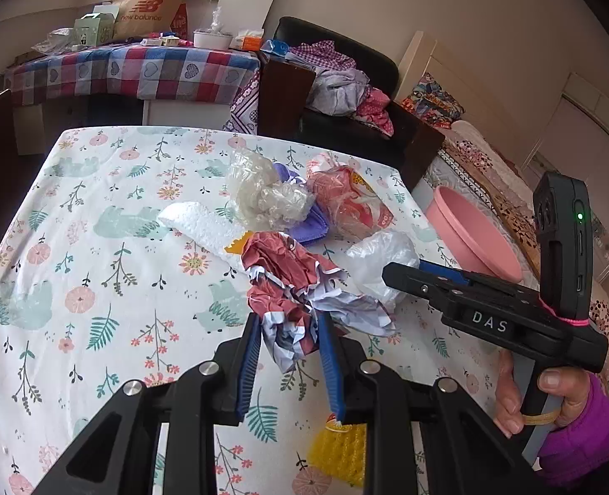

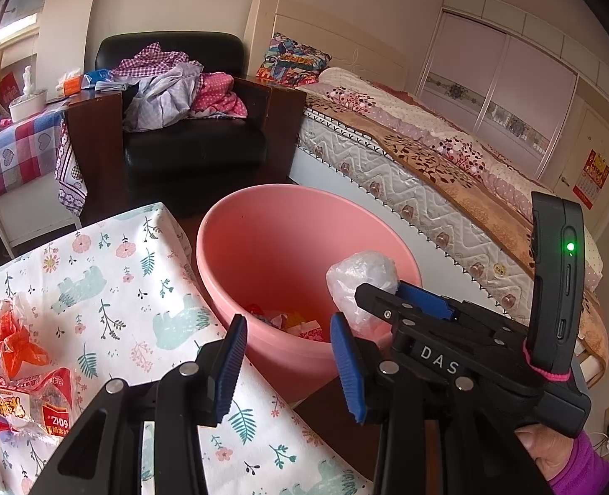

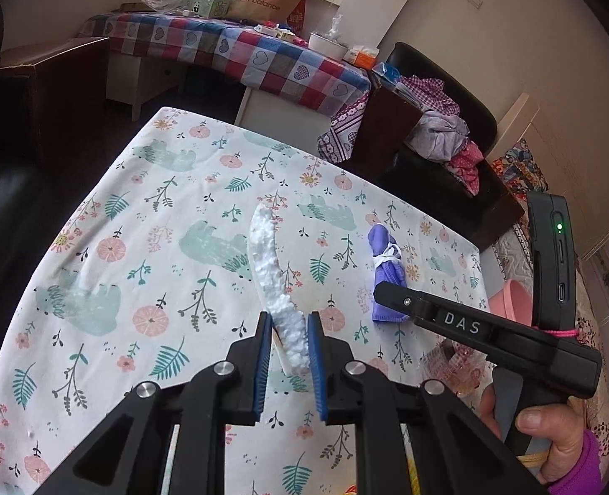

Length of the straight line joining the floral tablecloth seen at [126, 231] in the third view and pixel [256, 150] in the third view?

About 0.168 metres, straight-line.

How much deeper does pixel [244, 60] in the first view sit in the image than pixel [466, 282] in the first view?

Roughly 0.522 metres farther from the camera.

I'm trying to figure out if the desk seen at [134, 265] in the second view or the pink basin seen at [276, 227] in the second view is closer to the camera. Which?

Closer: the desk

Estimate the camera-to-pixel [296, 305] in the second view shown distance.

Roughly 0.408 metres.

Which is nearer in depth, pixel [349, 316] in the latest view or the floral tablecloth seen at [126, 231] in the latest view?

Should be the floral tablecloth seen at [126, 231] in the latest view.

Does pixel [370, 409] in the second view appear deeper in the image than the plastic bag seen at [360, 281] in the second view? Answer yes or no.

No.

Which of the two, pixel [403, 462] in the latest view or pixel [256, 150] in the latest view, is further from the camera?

Pixel [256, 150] in the latest view is the more distant one.

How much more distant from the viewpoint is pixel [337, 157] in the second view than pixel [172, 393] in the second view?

Pixel [337, 157] in the second view is 0.925 metres farther back.

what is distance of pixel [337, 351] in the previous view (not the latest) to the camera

Pixel [337, 351] in the previous view (not the latest) sits about 0.104 metres away.

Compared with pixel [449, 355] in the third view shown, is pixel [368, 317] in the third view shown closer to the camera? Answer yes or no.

No.

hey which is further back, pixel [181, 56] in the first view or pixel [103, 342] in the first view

The more distant is pixel [181, 56] in the first view.

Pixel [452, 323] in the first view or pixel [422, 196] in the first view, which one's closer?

I'd say pixel [452, 323] in the first view.

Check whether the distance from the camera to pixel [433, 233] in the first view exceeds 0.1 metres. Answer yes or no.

Yes.

